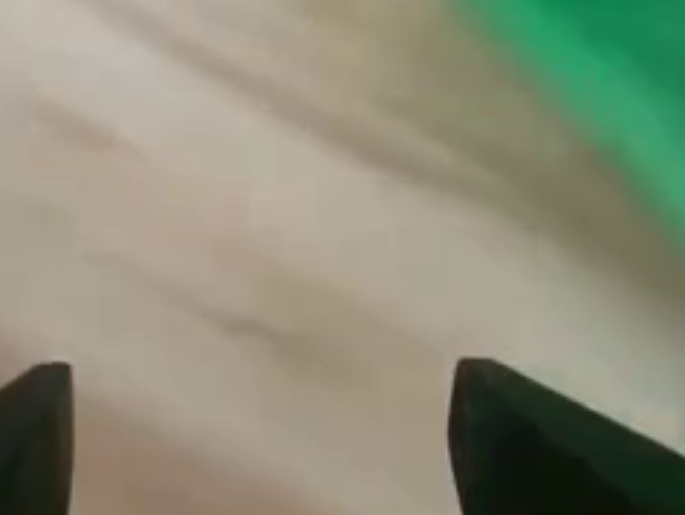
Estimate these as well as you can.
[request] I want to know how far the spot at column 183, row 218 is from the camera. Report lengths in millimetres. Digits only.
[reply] 203
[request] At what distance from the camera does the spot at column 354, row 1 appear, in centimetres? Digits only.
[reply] 20.4
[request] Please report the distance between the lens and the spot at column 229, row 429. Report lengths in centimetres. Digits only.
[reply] 20.9
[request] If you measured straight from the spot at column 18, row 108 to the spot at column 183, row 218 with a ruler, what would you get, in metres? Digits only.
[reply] 0.043
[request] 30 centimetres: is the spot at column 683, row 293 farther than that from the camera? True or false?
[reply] false
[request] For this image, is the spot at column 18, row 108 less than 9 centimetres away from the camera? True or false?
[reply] false
